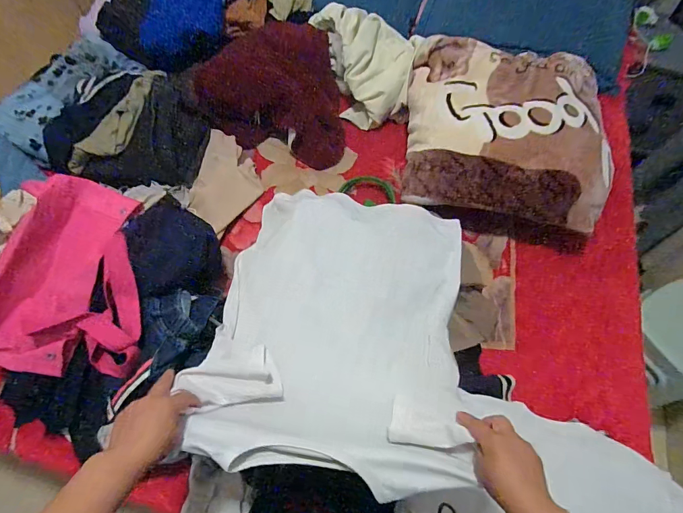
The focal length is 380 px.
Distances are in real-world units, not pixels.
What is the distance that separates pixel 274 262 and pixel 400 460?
39.7 cm

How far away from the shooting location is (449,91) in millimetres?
945

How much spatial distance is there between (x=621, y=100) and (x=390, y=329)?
1324 mm

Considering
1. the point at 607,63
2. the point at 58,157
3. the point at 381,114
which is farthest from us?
the point at 607,63

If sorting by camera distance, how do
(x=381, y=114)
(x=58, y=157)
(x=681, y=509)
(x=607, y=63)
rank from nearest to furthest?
(x=681, y=509)
(x=58, y=157)
(x=381, y=114)
(x=607, y=63)

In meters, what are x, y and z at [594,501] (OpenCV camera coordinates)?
(0.441, 0.428, 0.671)

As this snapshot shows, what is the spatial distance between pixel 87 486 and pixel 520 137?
0.965 metres

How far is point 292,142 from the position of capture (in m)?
1.062

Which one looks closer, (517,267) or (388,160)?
(517,267)

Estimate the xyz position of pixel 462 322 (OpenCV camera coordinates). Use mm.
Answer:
(248, 138, 788)

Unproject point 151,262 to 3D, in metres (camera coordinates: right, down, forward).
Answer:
(-0.345, 0.011, 0.672)

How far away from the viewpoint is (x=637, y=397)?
2.686 ft

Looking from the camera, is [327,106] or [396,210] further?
[327,106]

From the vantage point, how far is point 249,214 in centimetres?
96.5

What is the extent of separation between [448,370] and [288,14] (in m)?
1.196

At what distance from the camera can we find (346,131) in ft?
3.703

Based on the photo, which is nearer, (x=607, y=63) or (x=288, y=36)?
(x=288, y=36)

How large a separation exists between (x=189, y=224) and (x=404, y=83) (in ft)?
2.369

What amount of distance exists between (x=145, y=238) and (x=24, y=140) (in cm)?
57.8

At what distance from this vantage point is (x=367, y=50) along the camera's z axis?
1.115 meters

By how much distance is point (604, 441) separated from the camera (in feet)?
2.283

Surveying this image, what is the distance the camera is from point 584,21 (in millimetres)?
1398

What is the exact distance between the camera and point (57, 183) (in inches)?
27.37
